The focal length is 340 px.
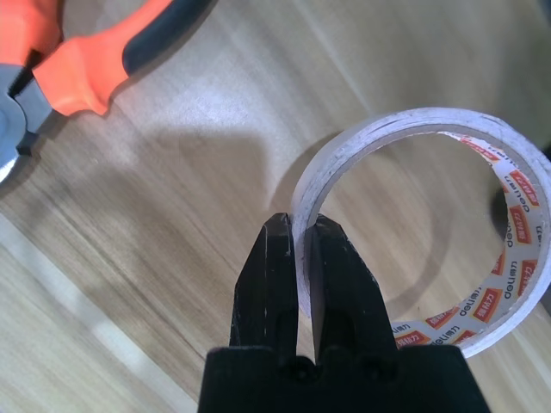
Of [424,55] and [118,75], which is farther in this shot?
[424,55]

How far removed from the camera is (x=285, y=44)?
0.136 metres

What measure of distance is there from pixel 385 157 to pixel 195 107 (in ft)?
0.272

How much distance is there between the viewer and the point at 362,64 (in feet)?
0.471

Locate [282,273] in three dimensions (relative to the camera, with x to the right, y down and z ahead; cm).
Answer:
(0.3, 1.7, 8.7)

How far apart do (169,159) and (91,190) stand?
1.21 inches

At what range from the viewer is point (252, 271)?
9.1 centimetres

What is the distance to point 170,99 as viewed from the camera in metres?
0.130

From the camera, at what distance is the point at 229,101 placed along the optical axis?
134mm

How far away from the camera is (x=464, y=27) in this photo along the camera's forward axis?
0.497 ft

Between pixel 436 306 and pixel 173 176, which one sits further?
pixel 436 306

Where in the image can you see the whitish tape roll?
(510, 234)

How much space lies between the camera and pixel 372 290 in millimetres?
83

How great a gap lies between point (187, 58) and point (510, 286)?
151mm

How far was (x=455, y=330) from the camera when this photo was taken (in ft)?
0.440

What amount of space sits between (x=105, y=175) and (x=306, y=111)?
8.2 cm

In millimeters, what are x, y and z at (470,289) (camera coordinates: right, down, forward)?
(96, 41, 165)
